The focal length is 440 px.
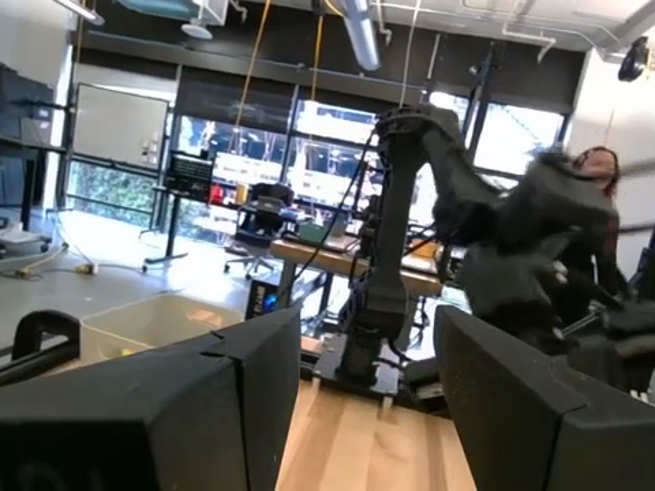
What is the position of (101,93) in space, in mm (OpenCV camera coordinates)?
(-2333, -1570, 4537)

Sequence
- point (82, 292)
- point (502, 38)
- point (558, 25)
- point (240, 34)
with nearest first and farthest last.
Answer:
point (82, 292) < point (558, 25) < point (502, 38) < point (240, 34)

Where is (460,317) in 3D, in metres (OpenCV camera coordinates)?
(0.028, 0.015, 0.095)

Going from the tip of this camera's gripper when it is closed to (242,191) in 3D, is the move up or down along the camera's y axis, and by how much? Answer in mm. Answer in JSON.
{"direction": "up", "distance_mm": 516}

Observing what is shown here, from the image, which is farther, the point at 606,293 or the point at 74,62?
the point at 74,62

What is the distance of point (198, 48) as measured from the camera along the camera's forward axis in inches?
175.19

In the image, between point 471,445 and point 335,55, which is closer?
point 471,445

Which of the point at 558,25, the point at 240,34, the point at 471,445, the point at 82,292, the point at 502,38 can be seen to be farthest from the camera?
the point at 240,34

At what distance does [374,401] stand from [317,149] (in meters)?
3.81

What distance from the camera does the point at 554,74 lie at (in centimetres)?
403.2

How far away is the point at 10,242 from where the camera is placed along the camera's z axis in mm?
3407

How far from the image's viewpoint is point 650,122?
3.73 m

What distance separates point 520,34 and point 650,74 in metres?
1.13

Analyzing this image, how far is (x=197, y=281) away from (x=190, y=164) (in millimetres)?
1166

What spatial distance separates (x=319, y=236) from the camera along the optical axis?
2151mm

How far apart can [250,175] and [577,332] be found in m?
4.14

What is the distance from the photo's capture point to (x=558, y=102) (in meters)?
4.03

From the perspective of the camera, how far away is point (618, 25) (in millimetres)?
3535

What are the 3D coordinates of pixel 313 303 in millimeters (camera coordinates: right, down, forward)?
(-98, 393, 2996)

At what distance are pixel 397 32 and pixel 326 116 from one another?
40.41 inches

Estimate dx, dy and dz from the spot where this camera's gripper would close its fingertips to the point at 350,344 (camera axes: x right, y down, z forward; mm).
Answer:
(24, 129, 556)

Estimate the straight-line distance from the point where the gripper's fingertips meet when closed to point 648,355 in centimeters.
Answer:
27.6

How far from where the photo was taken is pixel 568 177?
344 mm

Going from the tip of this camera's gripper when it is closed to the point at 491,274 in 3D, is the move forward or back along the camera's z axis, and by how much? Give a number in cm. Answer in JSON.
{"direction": "forward", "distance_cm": 21.8}

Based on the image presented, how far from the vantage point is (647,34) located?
353.1cm

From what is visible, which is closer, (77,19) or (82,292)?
(82,292)

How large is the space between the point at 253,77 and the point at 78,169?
210.8 cm
